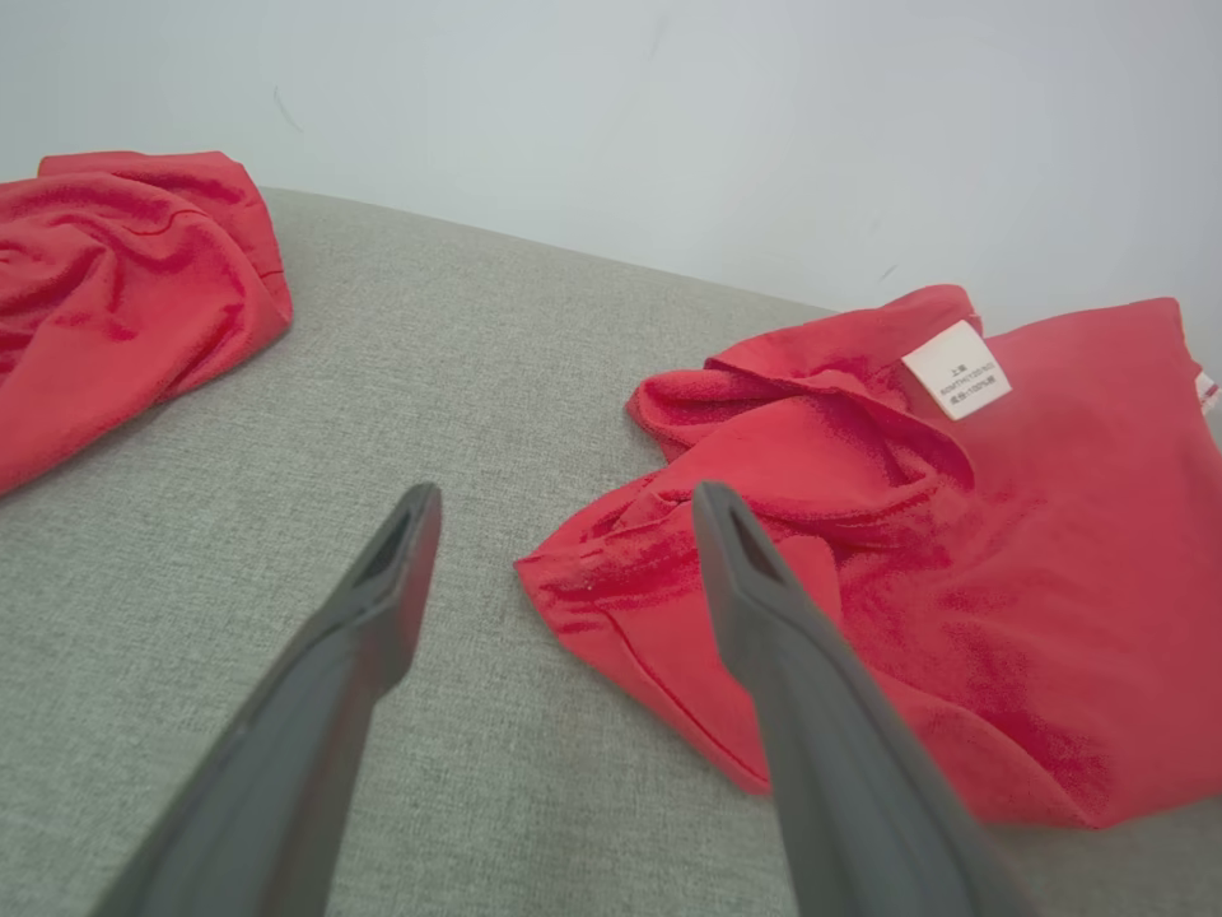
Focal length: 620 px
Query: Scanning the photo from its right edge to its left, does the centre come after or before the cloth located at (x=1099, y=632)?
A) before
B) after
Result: B) after
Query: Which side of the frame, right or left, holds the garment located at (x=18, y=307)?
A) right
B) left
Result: B) left
